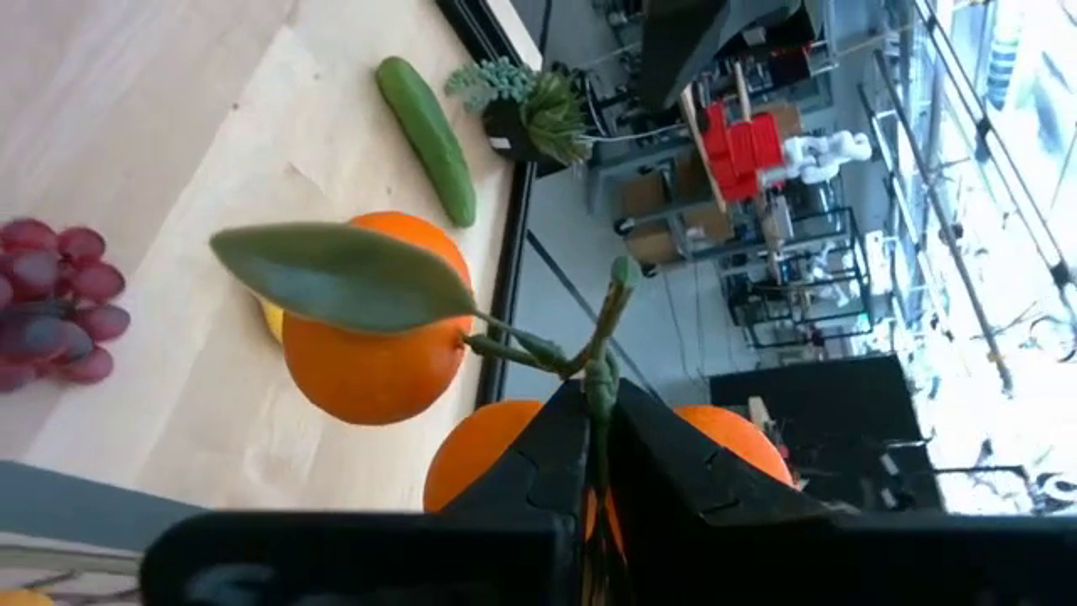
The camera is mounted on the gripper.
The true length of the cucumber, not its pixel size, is 15.8 cm.
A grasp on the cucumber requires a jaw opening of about 3.8 cm.
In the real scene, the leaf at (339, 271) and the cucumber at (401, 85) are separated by 41.1 cm, point to point.
